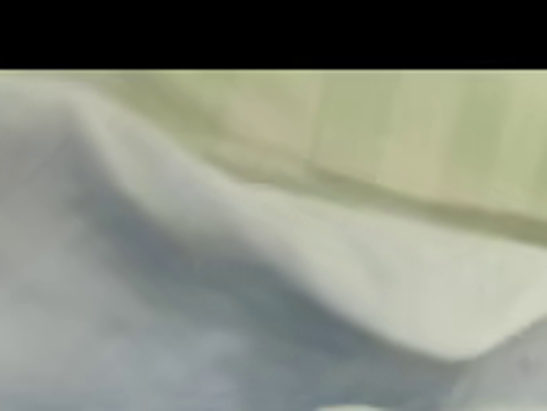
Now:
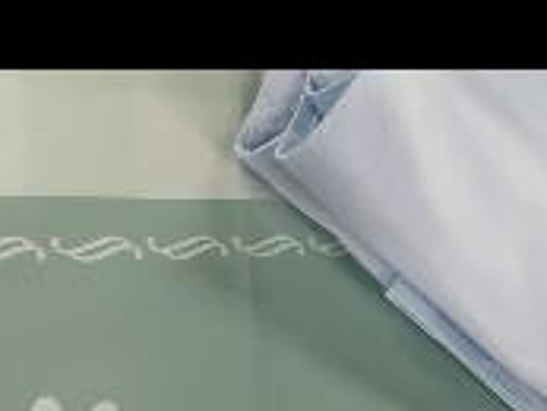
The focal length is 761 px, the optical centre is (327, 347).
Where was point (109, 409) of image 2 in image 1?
out of view
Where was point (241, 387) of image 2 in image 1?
out of view
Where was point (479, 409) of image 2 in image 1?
out of view
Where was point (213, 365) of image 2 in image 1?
out of view
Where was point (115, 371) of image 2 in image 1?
out of view
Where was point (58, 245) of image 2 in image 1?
out of view
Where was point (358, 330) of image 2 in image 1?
out of view
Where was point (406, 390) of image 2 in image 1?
out of view
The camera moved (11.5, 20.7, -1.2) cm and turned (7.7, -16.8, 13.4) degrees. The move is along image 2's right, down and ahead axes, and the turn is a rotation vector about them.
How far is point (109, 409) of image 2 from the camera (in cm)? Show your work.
Match in image 1: out of view, so can't triangulate
Depth by eye: about 27.7 cm
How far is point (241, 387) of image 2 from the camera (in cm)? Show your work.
Match in image 1: out of view, so can't triangulate
Depth by eye: about 30.3 cm
